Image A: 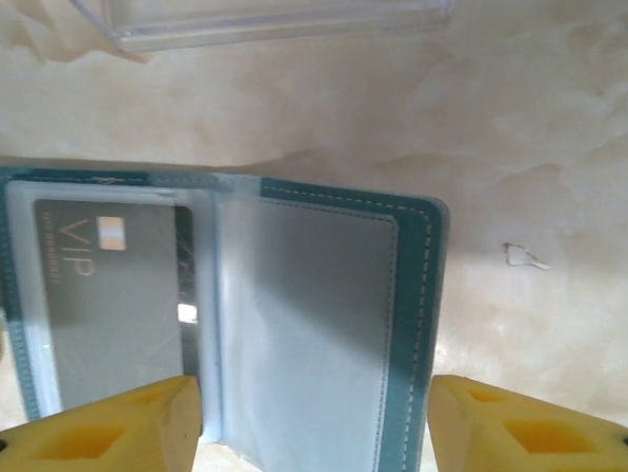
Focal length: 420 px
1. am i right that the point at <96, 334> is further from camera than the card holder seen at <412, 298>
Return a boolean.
true
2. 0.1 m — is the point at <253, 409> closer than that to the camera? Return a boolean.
false
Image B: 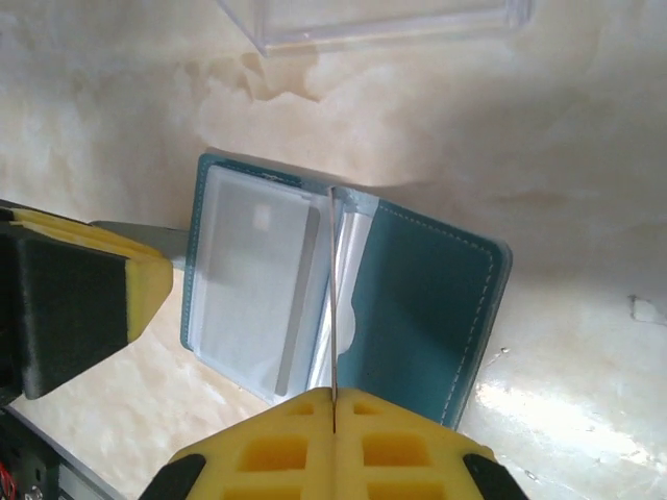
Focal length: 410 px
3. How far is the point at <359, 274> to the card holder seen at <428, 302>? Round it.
The distance is about 0.03 m.
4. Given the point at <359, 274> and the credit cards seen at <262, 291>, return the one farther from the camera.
It would be the credit cards seen at <262, 291>.
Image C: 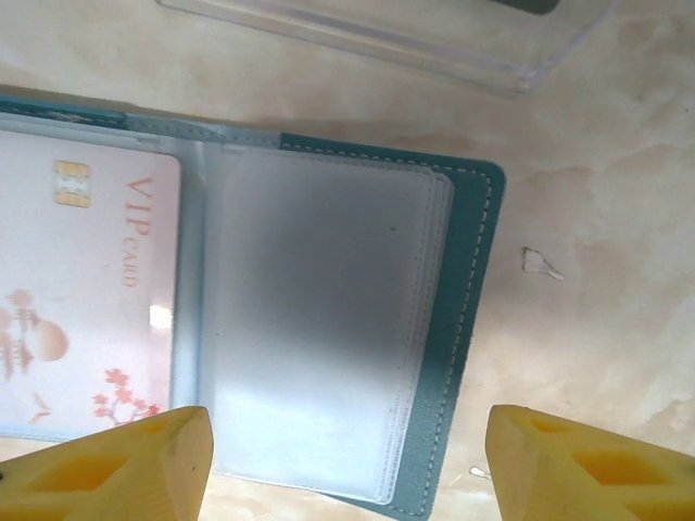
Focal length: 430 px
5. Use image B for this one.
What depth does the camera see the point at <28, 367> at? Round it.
Somewhere near 0.14 m.
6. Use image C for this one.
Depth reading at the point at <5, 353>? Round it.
Depth: 0.12 m.
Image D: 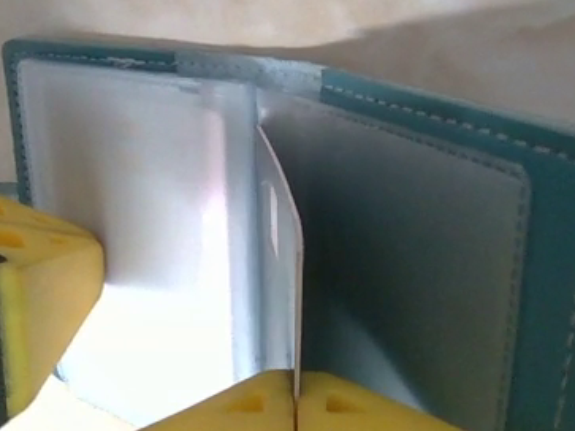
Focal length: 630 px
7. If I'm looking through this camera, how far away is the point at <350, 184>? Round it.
Around 0.11 m.
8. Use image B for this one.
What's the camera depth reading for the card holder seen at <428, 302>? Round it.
Around 0.14 m.
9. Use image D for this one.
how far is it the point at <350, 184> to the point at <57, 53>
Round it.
Roughly 0.09 m.
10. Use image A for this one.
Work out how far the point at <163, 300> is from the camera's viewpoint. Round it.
I'd estimate 0.14 m.
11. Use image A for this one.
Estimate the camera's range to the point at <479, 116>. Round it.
0.13 m from the camera.
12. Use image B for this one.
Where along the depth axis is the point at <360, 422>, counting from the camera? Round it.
Approximately 0.07 m.
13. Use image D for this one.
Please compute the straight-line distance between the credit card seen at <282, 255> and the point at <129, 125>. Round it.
I'd say 0.05 m.
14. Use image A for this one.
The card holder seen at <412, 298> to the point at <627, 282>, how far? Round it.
About 0.09 m, straight-line.
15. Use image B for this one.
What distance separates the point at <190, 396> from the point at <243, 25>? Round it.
Just about 0.19 m.
